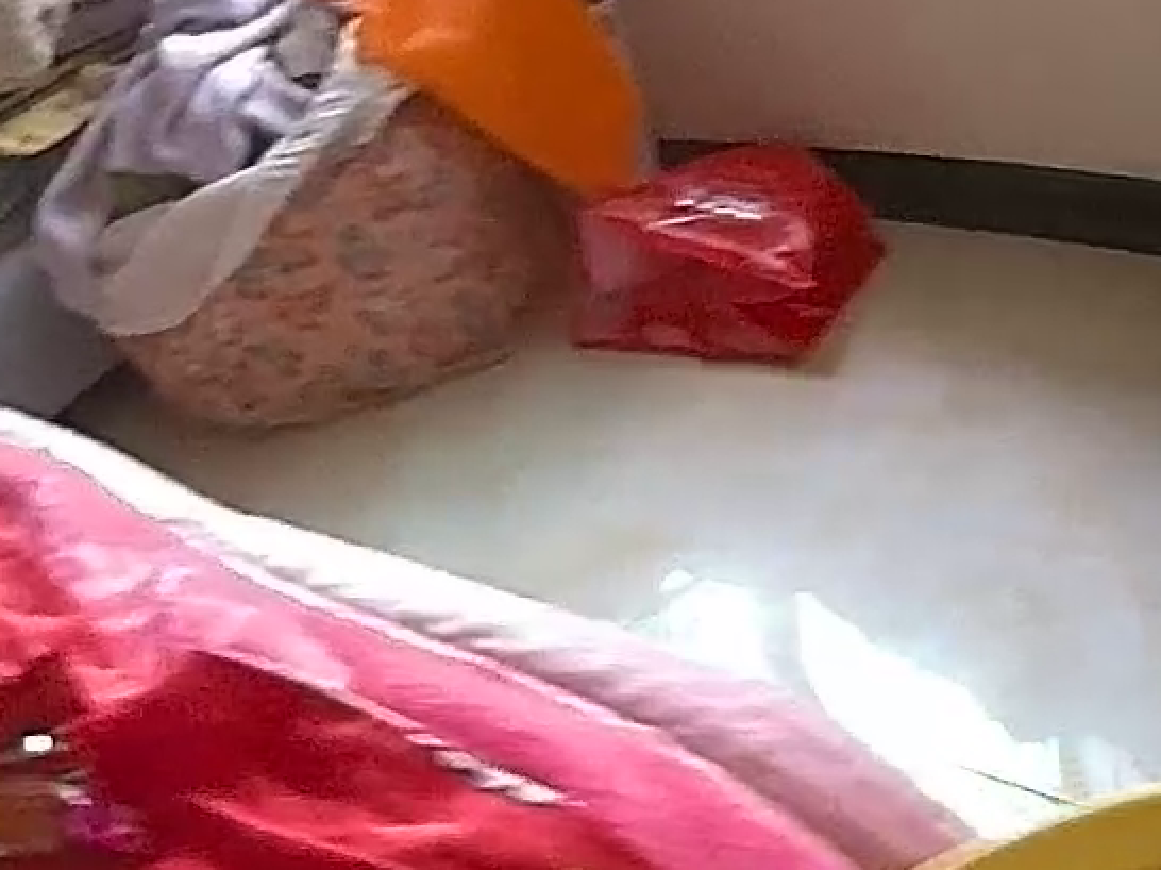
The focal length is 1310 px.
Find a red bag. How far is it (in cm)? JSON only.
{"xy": [743, 254], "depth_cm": 142.3}
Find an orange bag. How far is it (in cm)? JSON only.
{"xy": [470, 3], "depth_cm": 138.2}
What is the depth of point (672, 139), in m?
1.705
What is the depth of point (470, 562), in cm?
131.3
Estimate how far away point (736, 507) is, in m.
1.264
